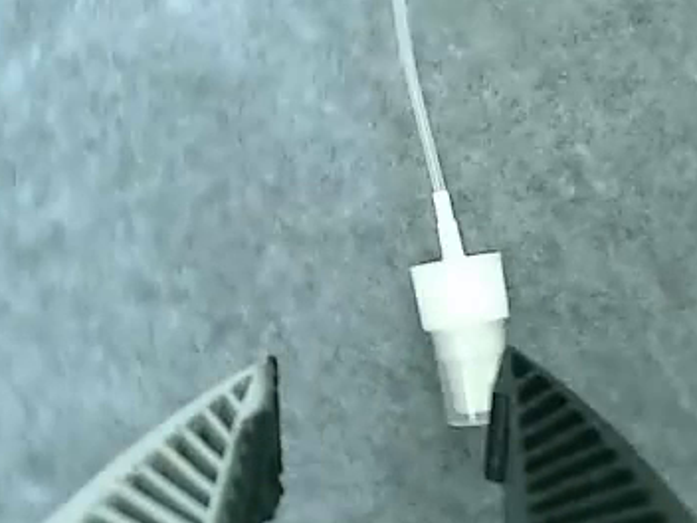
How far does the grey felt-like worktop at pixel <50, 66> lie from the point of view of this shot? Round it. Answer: 20 cm
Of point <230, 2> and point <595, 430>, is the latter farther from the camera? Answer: No
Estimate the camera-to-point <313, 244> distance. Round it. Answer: 21 cm
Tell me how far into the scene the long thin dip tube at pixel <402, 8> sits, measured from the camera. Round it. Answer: 22 cm
